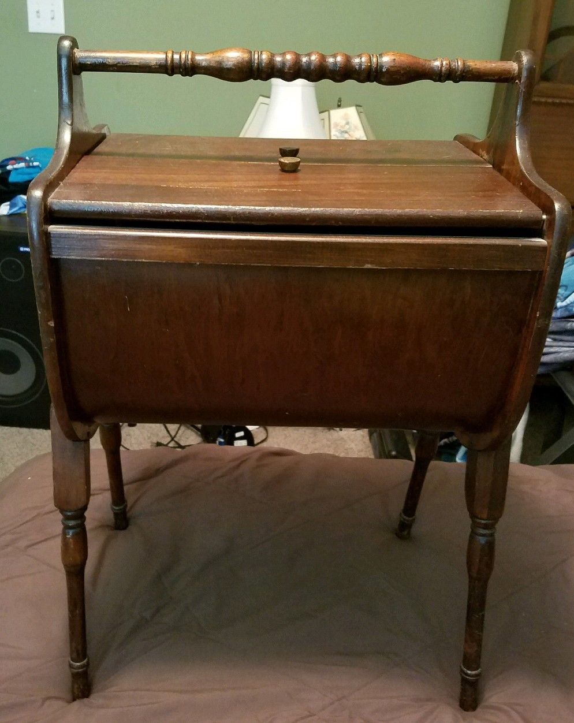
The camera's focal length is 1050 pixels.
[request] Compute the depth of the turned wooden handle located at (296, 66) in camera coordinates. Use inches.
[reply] 35.0 in.
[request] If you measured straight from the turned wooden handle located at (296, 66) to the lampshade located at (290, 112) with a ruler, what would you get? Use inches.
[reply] 19.5 in.
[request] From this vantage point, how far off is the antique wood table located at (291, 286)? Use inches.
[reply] 33.1 in.
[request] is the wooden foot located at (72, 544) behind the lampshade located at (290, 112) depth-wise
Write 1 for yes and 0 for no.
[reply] 0
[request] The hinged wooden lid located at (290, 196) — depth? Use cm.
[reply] 85.4 cm.
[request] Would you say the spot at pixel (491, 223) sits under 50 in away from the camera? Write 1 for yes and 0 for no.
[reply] 1
